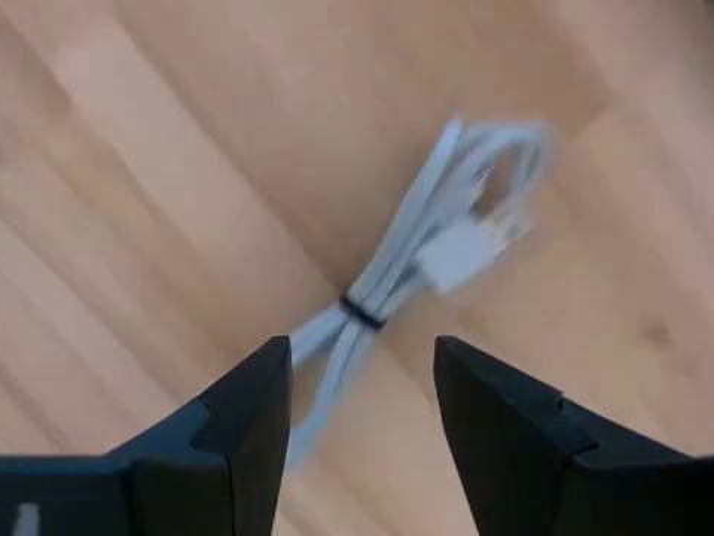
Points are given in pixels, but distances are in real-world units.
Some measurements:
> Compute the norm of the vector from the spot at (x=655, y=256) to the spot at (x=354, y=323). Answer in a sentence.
The real-world distance between the spot at (x=655, y=256) and the spot at (x=354, y=323) is approximately 3.9 inches.
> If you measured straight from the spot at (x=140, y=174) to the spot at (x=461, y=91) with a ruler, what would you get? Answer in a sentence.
The spot at (x=140, y=174) and the spot at (x=461, y=91) are 3.8 inches apart.
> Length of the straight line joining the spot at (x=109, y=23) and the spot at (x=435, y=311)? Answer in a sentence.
The 3D distance between the spot at (x=109, y=23) and the spot at (x=435, y=311) comes to 5.0 inches.
